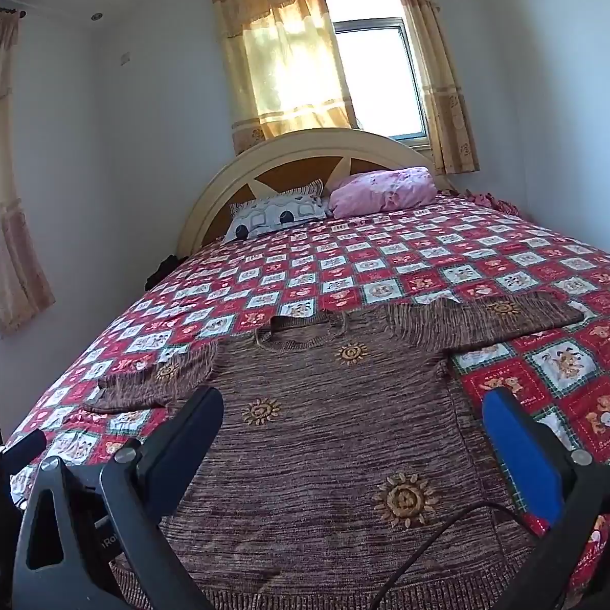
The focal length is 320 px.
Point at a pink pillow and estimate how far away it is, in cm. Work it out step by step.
Position in the image: (367, 193)
Endpoints: (329, 199), (434, 183)
Apparent span = sqrt((434 - 329)**2 + (199 - 183)**2) = 106 px
Real span ~ 54.9 cm
Distance = focal length * real span / apparent span = 320 * 54.9 / 106 = 165.7 cm
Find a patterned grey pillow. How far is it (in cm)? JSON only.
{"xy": [262, 216], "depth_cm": 163.7}
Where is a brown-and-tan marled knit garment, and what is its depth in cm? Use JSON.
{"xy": [349, 442], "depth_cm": 31.0}
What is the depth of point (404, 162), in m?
1.797
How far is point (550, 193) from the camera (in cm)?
169.6
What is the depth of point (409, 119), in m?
1.831
